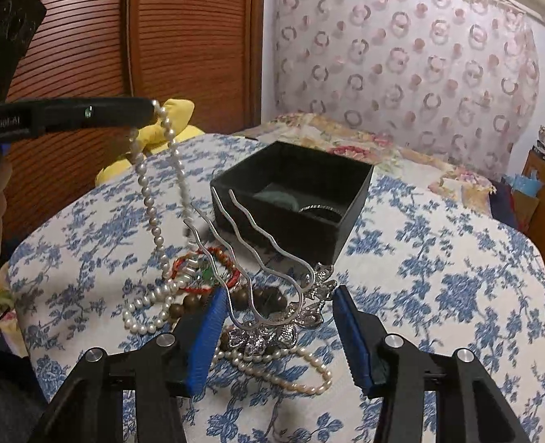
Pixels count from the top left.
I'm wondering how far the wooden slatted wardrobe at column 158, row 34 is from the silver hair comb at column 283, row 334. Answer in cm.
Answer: 107.0
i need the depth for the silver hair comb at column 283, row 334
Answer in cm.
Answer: 11.9
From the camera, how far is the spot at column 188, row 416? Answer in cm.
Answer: 12.0
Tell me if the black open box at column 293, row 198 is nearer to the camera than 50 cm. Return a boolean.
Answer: true
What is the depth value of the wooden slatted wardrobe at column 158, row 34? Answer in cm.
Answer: 69.9
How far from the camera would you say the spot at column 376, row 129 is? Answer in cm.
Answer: 189.9
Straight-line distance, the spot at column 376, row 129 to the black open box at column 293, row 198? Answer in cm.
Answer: 194.5
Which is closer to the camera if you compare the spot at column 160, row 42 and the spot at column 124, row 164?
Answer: spot at column 124, row 164
